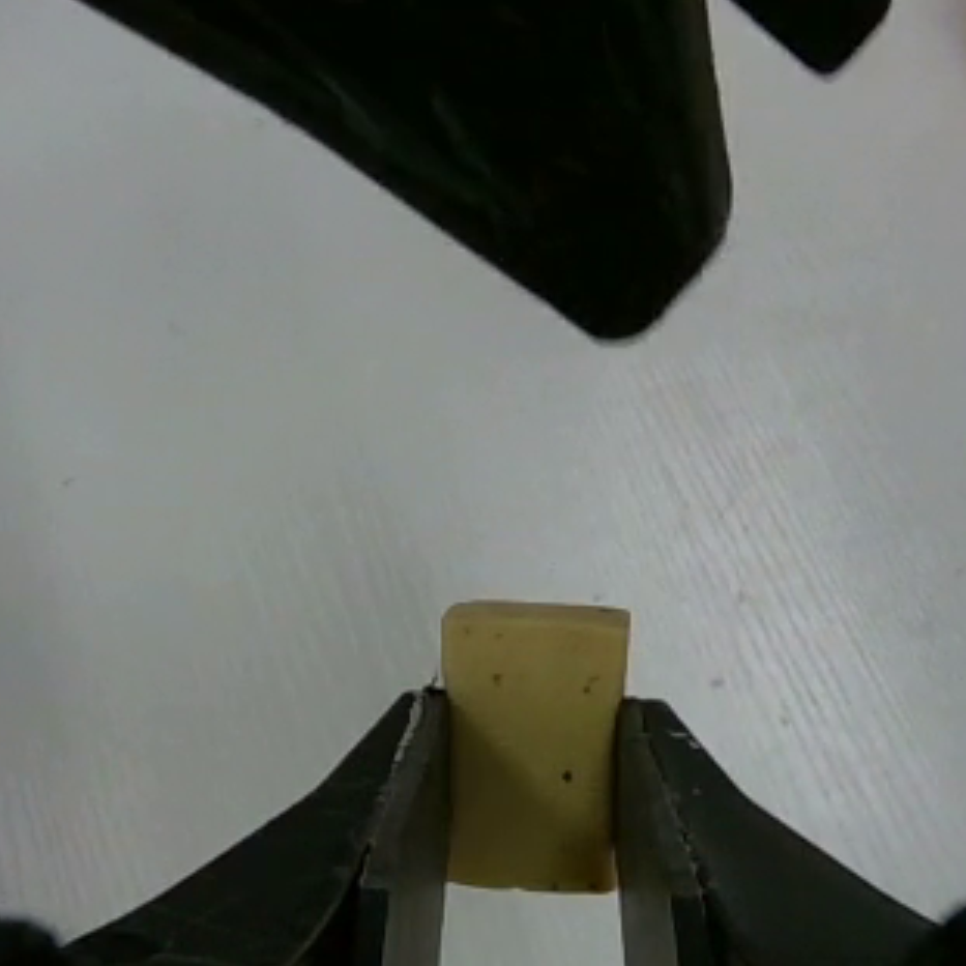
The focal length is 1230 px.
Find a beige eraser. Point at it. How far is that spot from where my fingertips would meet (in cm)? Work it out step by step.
Where the fingertips would meet: pixel (530, 722), depth ≈ 14.9 cm
Beige eraser: pixel (538, 712), depth ≈ 14.3 cm
Forward = object depth - fingertip depth = 14.3 - 14.9 = -0.6 cm
Right of the fingertips ≈ 0.1 cm
Down from the fingertips ≈ -0.2 cm
Straight-line distance = √(forward² + right² + down²) = √((-0.6)² + 0.1² + (-0.2)²) = 0.6 cm
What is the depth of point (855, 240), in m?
0.38
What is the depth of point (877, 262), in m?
0.37
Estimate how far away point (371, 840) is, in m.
0.10
